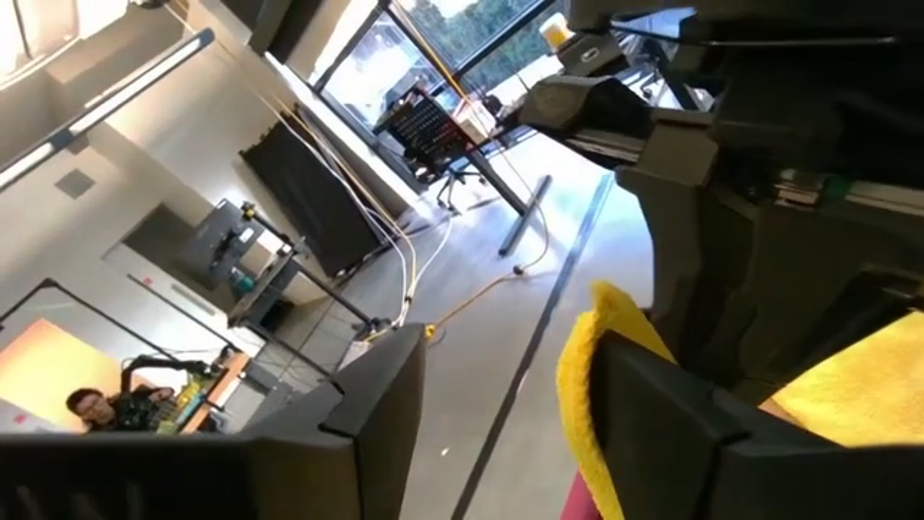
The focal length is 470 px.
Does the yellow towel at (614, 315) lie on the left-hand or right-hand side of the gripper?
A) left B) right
B

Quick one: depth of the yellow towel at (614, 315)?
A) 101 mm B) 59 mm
A

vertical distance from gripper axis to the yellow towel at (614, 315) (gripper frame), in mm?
up: 11 mm

